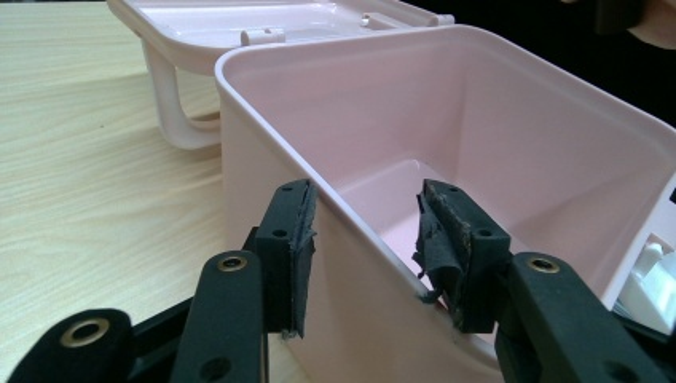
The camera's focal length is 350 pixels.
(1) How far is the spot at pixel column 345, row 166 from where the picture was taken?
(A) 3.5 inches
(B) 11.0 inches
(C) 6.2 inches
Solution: (B) 11.0 inches
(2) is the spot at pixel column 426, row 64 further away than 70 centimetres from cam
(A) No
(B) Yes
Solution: (A) No
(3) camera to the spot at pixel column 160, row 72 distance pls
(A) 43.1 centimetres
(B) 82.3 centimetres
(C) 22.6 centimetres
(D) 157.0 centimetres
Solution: (C) 22.6 centimetres
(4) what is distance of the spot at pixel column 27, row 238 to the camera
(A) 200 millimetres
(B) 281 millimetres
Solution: (A) 200 millimetres
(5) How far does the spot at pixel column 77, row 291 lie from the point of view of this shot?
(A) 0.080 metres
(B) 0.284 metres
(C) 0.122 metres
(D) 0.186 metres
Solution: (D) 0.186 metres
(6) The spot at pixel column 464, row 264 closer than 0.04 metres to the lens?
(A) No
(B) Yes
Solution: (A) No
